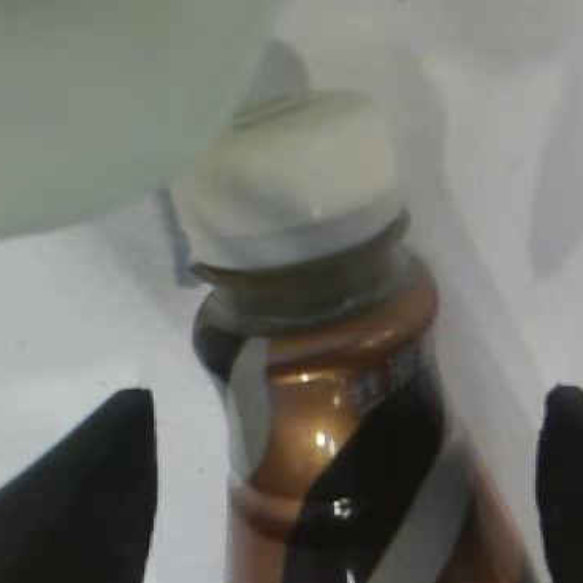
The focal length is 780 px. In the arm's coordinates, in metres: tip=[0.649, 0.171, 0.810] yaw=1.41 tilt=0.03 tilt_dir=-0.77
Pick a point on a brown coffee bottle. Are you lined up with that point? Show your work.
Brown coffee bottle: pixel (371, 534)
Spot straight below the gripper: (350, 444)
Offset right in the image ≈ 0.004 m
Offset up in the image ≈ -0.005 m
Image right, in the arm's axes = (cos(yaw), sin(yaw)) = (cos(1.41), sin(1.41)) = (0.160, 0.987)
Image up, in the arm's axes = (-sin(yaw), cos(yaw)) = (-0.987, 0.160)
Move = offset right × image right + offset up × image up = 0.004 × (0.160, 0.987) + (-0.005) × (-0.987, 0.160) = (0.006, 0.003) m
Target = tip + move = (0.649, 0.171) + (0.006, 0.003) = (0.655, 0.174) m
Distance to move = √(0.006² + 0.003²) = 0.007 m
Lined up (within 0.02 m)? 0.007 < 0.02, so yes
